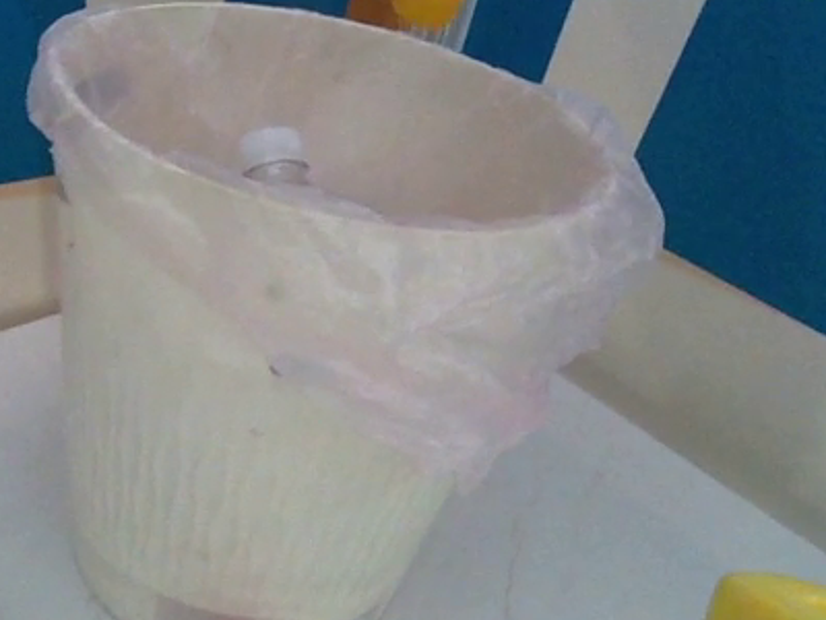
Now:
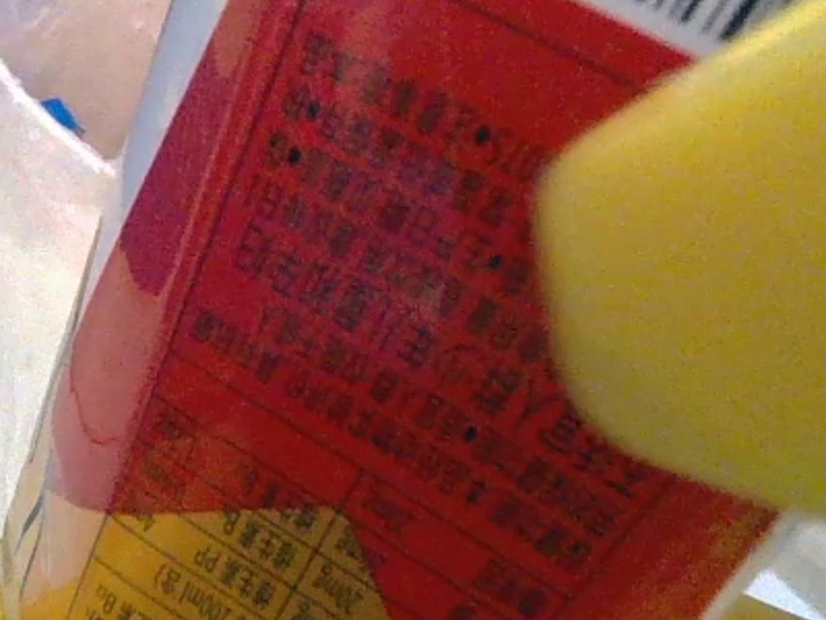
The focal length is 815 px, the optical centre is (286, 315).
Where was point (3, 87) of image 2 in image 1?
[89, 122]
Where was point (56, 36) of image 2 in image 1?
[129, 122]
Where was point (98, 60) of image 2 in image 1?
[163, 142]
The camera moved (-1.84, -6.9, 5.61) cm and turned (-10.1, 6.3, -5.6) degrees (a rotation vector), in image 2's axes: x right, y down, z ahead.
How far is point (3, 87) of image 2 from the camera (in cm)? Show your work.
In image 1: (89, 122)
Lens distortion: small
Without the rotation = (89, 122) rotated by (10.1, -6.3, 5.6) degrees = (5, -73)
Shift in y = -73 - 87 = -160 px
Pixels from centre = -73 - 315 = -388 px
Depth = (focal length · move down - pixels from centre · move ahead) / shift = (815 · (-6.9) - (-388) · 5.61) / (-160) = (-5623.5 - (-2176.68)) / (-160) = -3446.82 / (-160) = 21.5 cm
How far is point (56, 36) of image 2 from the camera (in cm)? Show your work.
In image 1: (129, 122)
Lens distortion: small
Without the rotation = (129, 122) rotated by (10.1, -6.3, 5.6) degrees = (49, -67)
Shift in y = -67 - 36 = -103 px
Pixels from centre = -67 - 315 = -382 px
Depth = (focal length · move down - pixels from centre · move ahead) / shift = (815 · (-6.9) - (-382) · 5.61) / (-103) = (-5623.5 - (-2143.02)) / (-103) = -3480.48 / (-103) = 33.8 cm
